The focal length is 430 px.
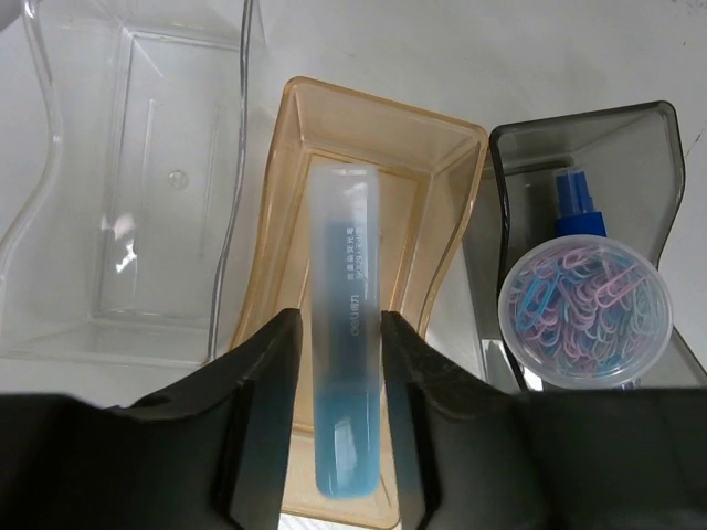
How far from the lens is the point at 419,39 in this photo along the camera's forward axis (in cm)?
22.8

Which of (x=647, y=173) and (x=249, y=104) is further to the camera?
(x=249, y=104)

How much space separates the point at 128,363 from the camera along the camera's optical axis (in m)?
0.21

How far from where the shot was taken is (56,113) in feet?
0.69

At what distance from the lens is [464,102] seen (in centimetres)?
23.0

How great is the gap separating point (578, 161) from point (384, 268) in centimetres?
11.5

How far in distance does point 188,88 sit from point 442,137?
0.434 feet

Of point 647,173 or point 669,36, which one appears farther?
point 669,36

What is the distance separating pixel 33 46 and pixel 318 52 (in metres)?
0.14

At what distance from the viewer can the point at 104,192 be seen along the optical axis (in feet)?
0.70

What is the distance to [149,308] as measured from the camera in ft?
0.71

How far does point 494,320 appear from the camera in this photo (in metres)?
0.23

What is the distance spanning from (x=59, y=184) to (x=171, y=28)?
97 mm

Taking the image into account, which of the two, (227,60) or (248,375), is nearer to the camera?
(248,375)

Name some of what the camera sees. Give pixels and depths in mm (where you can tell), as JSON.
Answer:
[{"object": "clear blue-tipped tube", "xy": [345, 265]}, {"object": "amber box", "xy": [455, 149], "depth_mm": 187}]

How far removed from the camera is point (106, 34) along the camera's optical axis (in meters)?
0.21

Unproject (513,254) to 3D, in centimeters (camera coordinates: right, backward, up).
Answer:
(8.3, -22.8, 0.9)

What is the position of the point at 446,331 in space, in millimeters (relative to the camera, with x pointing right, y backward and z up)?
(48, -230, -32)
